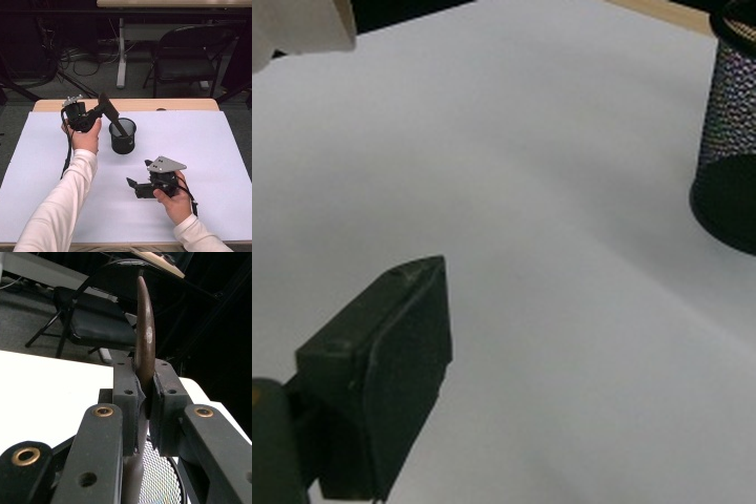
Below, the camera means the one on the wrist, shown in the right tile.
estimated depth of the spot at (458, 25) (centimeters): 46.8
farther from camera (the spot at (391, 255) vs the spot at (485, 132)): spot at (485, 132)
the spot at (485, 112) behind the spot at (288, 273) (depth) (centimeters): 9.2
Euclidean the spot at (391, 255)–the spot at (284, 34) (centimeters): 10.7
